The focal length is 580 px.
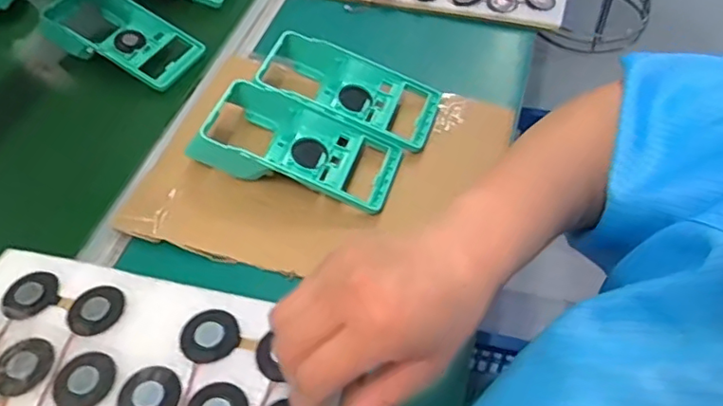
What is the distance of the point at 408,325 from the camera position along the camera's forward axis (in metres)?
0.263

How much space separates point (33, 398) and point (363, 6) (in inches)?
22.46

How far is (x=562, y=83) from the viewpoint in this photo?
1952 millimetres

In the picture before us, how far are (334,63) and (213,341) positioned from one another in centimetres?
35.3

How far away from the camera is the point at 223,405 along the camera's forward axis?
313 mm

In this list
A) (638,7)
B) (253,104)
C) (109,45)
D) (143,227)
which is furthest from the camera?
(638,7)

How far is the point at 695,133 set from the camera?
32.4 centimetres

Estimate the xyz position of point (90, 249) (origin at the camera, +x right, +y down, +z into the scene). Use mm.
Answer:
(-245, 42, 525)

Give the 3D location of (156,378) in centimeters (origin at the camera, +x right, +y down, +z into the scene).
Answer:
(-11.4, 9.7, 32.3)

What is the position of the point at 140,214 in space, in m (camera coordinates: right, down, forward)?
(-0.200, 0.011, 0.527)

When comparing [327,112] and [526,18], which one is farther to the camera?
[526,18]

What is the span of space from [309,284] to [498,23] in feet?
1.718

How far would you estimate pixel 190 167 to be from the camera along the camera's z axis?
570 mm

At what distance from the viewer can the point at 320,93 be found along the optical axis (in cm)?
62.4

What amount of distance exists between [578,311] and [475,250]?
0.061m

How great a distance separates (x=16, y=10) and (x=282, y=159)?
20.29 inches

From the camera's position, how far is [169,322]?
345 millimetres

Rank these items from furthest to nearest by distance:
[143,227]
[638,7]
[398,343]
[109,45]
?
[638,7] > [109,45] > [143,227] > [398,343]

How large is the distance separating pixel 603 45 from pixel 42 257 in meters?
1.872

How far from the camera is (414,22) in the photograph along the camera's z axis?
2.388 feet

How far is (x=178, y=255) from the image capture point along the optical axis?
502 millimetres

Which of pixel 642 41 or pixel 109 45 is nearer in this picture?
pixel 109 45
